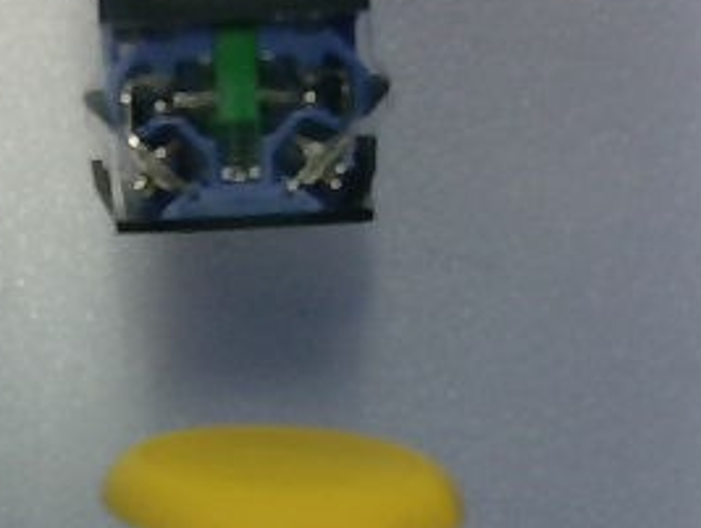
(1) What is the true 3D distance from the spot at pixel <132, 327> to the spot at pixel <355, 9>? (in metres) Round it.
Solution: Around 0.06 m
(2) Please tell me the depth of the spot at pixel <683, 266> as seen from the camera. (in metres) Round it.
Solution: Around 0.19 m
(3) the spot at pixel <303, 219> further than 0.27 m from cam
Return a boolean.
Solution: False
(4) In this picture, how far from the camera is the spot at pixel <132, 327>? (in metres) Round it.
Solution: Around 0.18 m
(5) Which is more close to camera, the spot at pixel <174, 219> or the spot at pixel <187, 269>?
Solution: The spot at pixel <174, 219>
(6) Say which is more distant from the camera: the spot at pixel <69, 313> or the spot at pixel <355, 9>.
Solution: The spot at pixel <69, 313>
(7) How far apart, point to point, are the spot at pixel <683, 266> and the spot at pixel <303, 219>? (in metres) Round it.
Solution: Around 0.07 m
